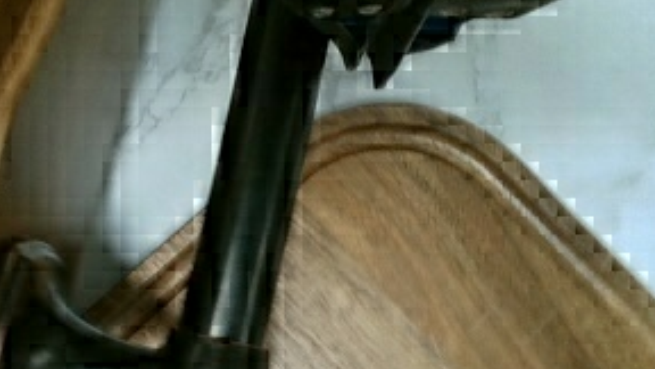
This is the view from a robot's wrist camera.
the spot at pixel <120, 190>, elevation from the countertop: 0.0 cm
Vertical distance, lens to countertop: 24.1 cm
